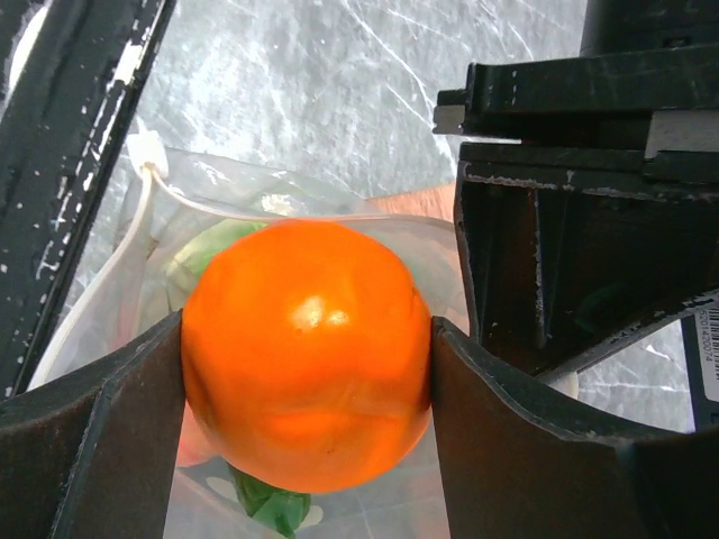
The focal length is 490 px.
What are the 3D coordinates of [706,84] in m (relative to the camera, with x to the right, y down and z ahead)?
(0.058, -0.031, 0.085)

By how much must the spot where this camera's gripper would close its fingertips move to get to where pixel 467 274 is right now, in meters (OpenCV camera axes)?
(0.047, -0.016, 0.001)

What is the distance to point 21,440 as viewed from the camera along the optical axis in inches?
2.39

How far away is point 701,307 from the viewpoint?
0.343 feet

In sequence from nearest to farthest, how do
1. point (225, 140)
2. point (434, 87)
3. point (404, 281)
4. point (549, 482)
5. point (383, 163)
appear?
point (549, 482) < point (404, 281) < point (225, 140) < point (383, 163) < point (434, 87)

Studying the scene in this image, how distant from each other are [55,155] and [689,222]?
1.138ft

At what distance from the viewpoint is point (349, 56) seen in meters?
0.427

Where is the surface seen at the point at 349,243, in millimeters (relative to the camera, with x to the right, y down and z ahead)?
(-3, -7, 133)

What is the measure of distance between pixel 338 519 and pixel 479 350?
1.071 feet

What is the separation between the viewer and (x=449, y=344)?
12.1cm

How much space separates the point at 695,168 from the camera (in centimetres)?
9.0

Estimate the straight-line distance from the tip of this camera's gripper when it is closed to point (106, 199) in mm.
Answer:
250

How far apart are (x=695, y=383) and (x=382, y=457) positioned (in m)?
0.110

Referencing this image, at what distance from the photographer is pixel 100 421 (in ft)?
0.267

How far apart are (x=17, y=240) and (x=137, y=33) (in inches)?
6.69

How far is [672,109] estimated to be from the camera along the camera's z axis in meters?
0.089

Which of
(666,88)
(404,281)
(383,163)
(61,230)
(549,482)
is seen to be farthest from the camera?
(383,163)

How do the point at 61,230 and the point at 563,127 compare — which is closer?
the point at 563,127

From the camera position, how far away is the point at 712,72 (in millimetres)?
84

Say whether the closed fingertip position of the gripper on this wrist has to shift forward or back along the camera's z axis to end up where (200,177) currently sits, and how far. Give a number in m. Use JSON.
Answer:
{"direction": "forward", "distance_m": 0.201}

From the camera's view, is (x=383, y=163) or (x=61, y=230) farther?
(x=383, y=163)

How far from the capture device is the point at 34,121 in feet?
1.001

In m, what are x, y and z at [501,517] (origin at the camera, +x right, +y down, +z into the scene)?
(0.024, 0.042, 0.085)

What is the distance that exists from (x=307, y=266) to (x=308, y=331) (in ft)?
0.057

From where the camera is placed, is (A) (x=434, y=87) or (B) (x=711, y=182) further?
(A) (x=434, y=87)

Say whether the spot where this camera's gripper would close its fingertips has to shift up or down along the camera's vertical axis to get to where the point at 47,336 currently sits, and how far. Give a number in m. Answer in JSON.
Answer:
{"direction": "down", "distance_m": 0.026}
